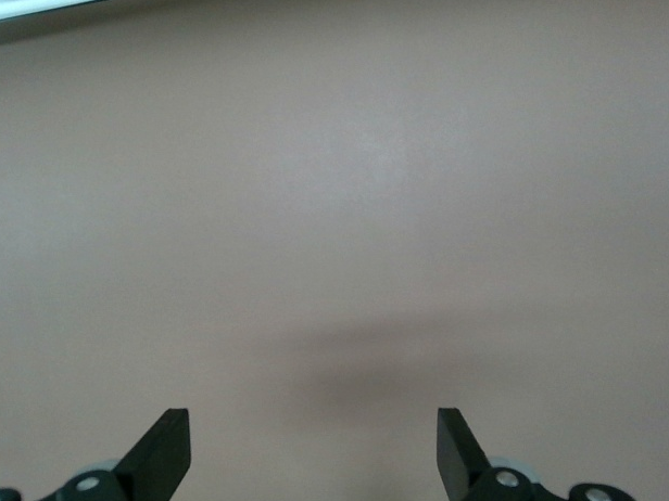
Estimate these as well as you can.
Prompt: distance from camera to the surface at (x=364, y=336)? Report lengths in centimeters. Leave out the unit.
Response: 63

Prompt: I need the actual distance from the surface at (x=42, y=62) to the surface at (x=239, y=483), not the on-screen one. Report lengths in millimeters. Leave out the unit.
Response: 732

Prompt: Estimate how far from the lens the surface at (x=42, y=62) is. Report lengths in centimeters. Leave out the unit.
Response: 66

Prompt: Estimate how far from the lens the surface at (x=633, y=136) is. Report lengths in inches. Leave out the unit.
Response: 22

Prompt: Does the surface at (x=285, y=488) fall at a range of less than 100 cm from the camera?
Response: Yep.

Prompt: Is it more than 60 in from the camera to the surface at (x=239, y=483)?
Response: Nope.

